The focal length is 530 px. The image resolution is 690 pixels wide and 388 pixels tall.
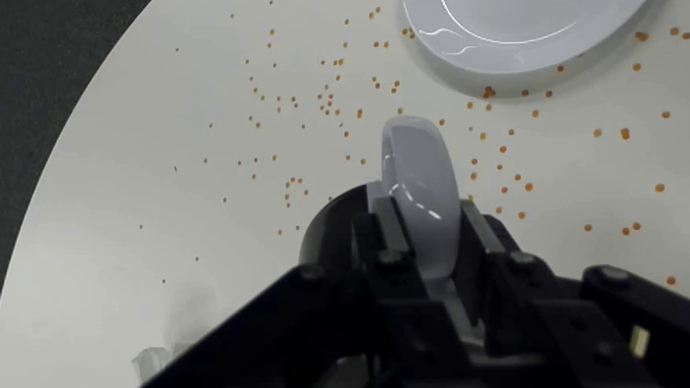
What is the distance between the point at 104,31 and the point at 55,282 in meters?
1.597

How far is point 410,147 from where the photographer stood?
0.547ft

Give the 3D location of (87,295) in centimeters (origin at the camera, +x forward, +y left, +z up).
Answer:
(63.0, 30.7, -12.1)

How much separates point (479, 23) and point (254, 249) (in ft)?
0.911

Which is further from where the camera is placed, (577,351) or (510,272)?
(510,272)

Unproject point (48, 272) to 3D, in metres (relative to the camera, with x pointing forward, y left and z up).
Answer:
(0.682, 0.386, -0.101)

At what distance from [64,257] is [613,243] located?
616 millimetres

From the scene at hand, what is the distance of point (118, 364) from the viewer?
23.12 inches

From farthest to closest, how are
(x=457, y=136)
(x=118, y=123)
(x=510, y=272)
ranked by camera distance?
(x=118, y=123)
(x=457, y=136)
(x=510, y=272)

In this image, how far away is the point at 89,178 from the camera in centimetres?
65.9

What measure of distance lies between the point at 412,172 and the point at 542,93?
258 millimetres

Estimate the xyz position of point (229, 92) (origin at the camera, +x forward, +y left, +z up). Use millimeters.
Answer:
(543, 119, 105)

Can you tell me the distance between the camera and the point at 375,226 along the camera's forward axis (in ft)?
0.476

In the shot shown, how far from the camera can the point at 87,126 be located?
672mm

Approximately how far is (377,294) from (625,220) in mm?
291

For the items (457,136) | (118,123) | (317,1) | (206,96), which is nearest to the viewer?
(457,136)

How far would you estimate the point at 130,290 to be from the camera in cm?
59.1

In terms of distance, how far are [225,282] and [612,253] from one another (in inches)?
13.12

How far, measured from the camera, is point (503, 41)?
39.1 centimetres

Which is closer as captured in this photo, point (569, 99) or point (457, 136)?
point (569, 99)

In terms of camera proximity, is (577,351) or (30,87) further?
(30,87)

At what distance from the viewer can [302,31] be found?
1.644ft

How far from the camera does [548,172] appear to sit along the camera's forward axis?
14.66 inches
